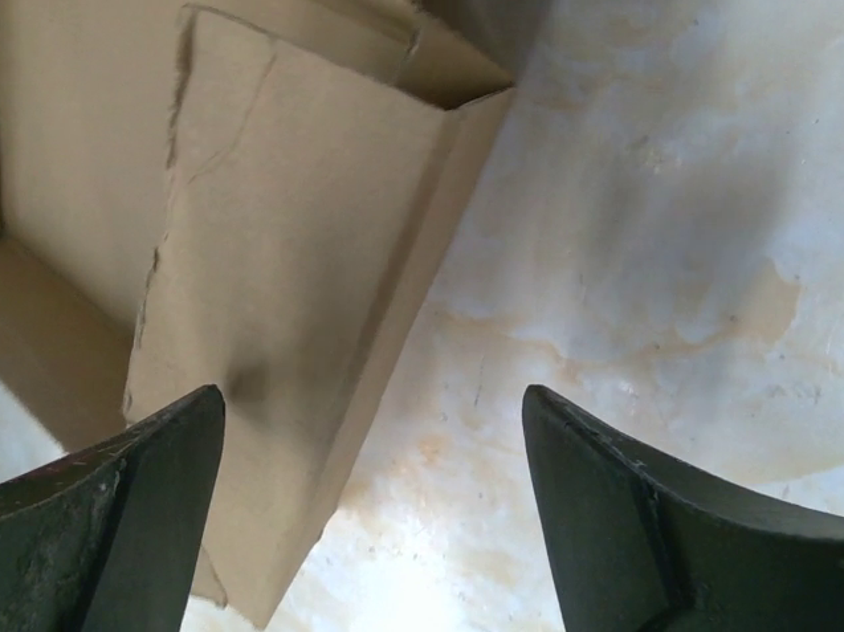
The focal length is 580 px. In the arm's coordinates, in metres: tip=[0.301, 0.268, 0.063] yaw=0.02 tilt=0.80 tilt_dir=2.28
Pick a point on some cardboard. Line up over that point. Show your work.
Cardboard: at (327, 154)
Where the gripper would land: (373, 396)
Error right in the picture ≈ 0.000 m
Error up in the picture ≈ 0.060 m
Picture right, in the arm's axes = (cos(yaw), sin(yaw)) = (cos(0.02), sin(0.02)) = (1.000, 0.020)
Picture up, in the arm's axes = (-sin(yaw), cos(yaw)) = (-0.020, 1.000)
Move = error right × picture right + error up × picture up = 0.000 × (1.000, 0.020) + 0.060 × (-0.020, 1.000) = (-0.001, 0.060) m
Target = tip + move = (0.301, 0.268) + (-0.001, 0.060) = (0.300, 0.328) m
Length of the move = √((-0.001)² + 0.060²) = 0.060 m
Lined up before moving (within 0.02 m)? 0.060 ≥ 0.02, so no
